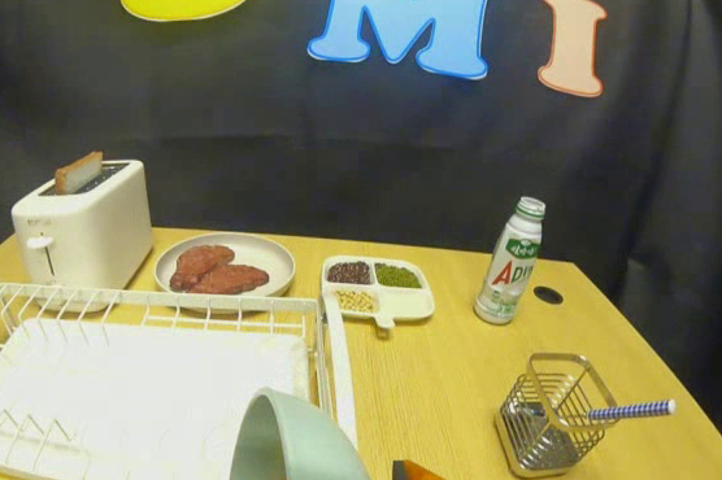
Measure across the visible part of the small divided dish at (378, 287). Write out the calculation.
Real span ~ 15.6 cm
Edge pixels: (322, 289), (432, 298)
Span in the image = sqrt((432 - 322)**2 + (298 - 289)**2) = 110 px
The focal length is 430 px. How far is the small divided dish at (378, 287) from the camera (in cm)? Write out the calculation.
Distance = focal length * real span / span in the image = 430 * 15.6 / 110 = 61.0 cm
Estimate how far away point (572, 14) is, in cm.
63.5
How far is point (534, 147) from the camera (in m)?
0.812
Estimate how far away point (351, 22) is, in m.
0.624
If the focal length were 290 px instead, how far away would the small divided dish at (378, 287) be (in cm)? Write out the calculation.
Distance = focal length * real span / span in the image = 290 * 15.6 / 110 = 41.1 cm
